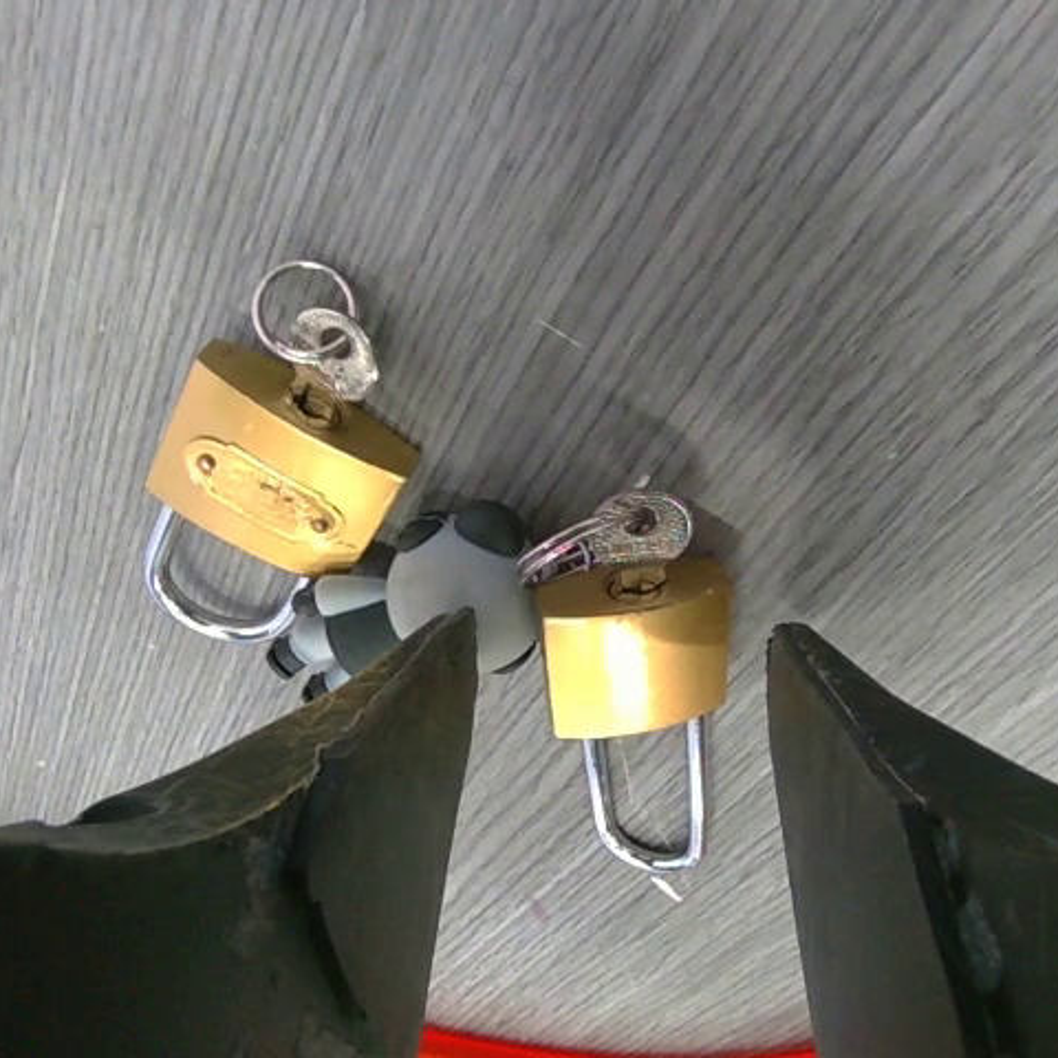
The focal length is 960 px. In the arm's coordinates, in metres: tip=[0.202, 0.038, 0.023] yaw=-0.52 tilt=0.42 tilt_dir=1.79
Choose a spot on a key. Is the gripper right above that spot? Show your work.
Key: pixel (633, 530)
Where the gripper would land: (616, 639)
Gap right in the picture ~ 0.001 m
Gap up in the picture ~ 0.017 m
Picture right, in the arm's axes = (cos(yaw), sin(yaw)) = (cos(-0.52), sin(-0.52)) = (0.868, -0.497)
Picture up, in the arm's axes = (-sin(yaw), cos(yaw)) = (0.497, 0.868)
Move = gap right * picture right + gap up * picture up = 0.001 * (0.868, -0.497) + 0.017 * (0.497, 0.868) = (0.009, 0.014) m
New position = tip + move = (0.202, 0.038) + (0.009, 0.014) = (0.211, 0.052) m
Distance to move = sqrt(0.009**2 + 0.014**2) = 0.017 m
Lined up (within 0.02 m)? 0.017 < 0.02, so yes
